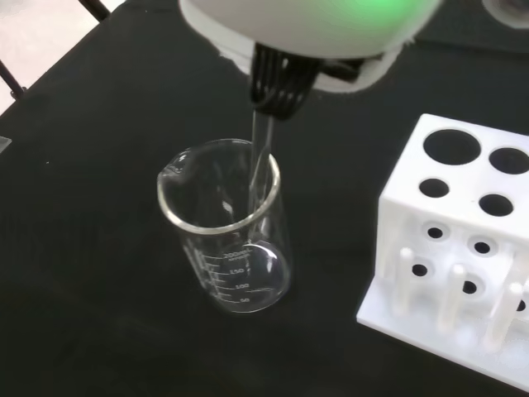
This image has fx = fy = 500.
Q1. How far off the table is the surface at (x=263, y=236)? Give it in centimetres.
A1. 7.5 cm

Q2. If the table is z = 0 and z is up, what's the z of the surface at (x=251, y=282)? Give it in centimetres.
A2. 3.9 cm

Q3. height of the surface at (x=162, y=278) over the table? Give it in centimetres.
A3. 0.0 cm

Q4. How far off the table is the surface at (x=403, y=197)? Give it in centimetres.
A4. 8.6 cm

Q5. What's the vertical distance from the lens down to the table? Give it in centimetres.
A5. 30.0 cm

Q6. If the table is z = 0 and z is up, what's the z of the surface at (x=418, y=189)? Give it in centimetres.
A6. 8.6 cm

